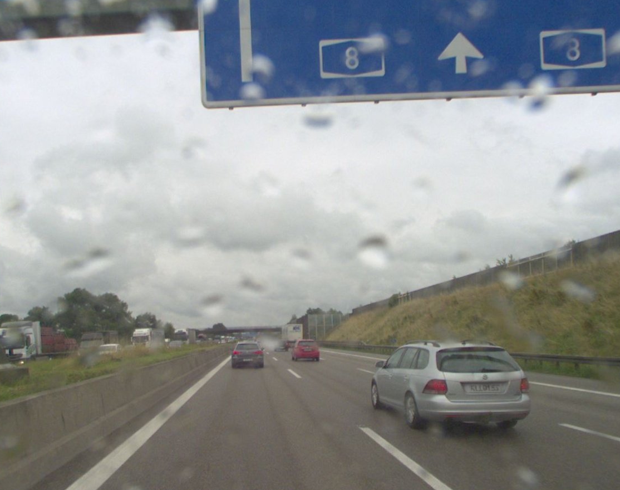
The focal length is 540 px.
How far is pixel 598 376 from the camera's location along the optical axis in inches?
793

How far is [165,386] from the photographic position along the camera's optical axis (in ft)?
45.8

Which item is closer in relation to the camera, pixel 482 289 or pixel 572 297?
pixel 572 297

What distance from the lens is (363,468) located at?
6096mm

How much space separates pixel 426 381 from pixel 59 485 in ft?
17.8

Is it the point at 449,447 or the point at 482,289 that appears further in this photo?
the point at 482,289

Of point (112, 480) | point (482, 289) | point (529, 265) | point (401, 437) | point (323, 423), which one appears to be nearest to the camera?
point (112, 480)

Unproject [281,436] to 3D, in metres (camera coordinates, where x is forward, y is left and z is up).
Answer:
(8.05, 0.46, -2.93)

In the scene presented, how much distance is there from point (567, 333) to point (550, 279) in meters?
13.7

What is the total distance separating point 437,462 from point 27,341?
124 ft

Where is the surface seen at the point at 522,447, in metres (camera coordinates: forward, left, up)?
(7.41, -2.84, -2.74)

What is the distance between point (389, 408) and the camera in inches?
409

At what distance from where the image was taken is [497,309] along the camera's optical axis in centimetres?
4725

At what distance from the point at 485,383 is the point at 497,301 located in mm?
42923

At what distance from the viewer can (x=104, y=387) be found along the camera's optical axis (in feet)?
28.0

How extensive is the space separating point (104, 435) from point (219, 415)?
288 centimetres

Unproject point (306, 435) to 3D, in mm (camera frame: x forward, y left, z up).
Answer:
(8159, 82, -2934)

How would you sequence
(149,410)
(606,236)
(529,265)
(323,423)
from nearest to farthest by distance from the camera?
(323,423)
(149,410)
(606,236)
(529,265)

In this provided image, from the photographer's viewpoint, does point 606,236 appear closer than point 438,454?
No

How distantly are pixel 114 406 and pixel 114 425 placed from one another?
1.58ft

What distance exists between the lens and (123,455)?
6.50m

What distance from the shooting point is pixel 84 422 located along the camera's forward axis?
724 cm

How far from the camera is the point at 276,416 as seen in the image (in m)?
10.3
